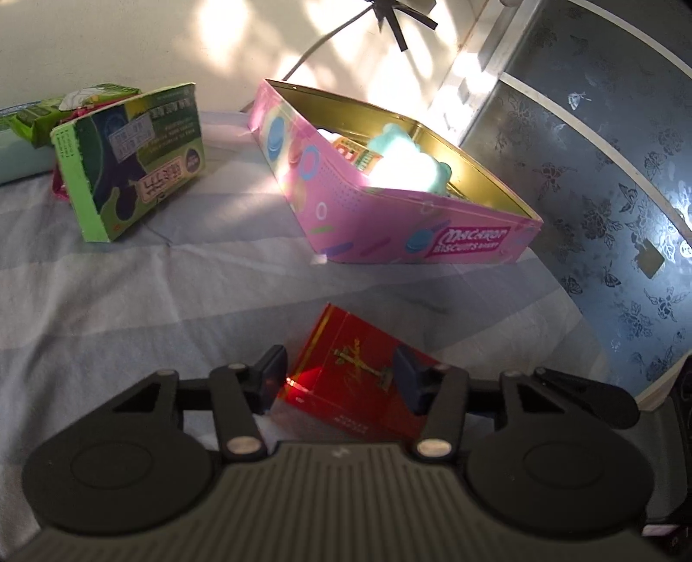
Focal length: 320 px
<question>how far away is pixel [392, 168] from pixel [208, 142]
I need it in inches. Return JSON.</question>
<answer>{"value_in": 7.9}</answer>
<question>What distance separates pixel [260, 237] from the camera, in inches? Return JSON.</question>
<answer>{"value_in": 9.0}</answer>
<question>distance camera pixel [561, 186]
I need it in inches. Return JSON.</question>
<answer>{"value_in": 20.0}</answer>
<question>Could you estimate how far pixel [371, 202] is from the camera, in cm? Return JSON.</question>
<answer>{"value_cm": 21.0}</answer>
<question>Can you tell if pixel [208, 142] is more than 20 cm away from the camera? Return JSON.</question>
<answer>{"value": true}</answer>
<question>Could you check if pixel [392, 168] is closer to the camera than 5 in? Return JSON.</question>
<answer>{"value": false}</answer>
